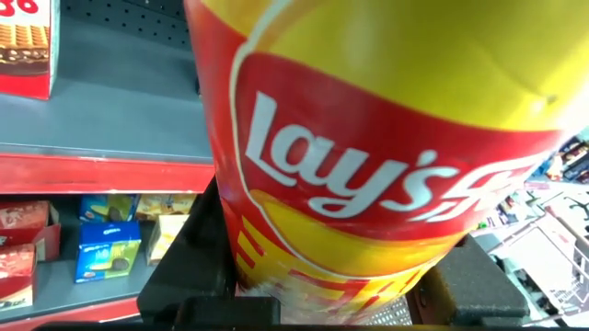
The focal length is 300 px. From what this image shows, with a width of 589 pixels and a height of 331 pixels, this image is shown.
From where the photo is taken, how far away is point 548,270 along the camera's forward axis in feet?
4.557

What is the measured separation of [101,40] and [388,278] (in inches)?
20.58

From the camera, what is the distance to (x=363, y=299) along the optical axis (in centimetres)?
7.7

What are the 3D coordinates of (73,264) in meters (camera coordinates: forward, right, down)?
(0.569, -0.416, 0.190)

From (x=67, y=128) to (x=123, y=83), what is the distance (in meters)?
0.114

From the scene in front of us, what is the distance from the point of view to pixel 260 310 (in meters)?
0.070

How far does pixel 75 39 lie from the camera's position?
1.364 feet

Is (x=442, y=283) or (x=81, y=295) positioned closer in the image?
(x=442, y=283)

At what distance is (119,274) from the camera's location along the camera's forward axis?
583 millimetres

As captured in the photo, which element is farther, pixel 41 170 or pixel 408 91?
pixel 41 170

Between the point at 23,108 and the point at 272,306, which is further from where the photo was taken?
the point at 23,108

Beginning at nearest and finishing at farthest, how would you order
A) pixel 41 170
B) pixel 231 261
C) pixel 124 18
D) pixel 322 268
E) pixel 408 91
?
1. pixel 408 91
2. pixel 322 268
3. pixel 231 261
4. pixel 41 170
5. pixel 124 18

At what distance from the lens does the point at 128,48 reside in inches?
18.11

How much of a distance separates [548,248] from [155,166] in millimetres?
1706

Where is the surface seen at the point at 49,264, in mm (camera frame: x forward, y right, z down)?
(549, -444, 183)

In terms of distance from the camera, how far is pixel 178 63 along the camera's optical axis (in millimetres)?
496

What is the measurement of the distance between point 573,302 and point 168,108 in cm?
182.4

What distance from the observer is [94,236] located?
507 millimetres

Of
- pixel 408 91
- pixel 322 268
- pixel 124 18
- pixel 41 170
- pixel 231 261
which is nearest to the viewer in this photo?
pixel 408 91

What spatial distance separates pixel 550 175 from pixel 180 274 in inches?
61.91

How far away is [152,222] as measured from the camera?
0.672 m

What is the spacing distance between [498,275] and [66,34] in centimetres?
53.8

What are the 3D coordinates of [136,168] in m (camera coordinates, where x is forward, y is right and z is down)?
(0.333, -0.172, 0.005)
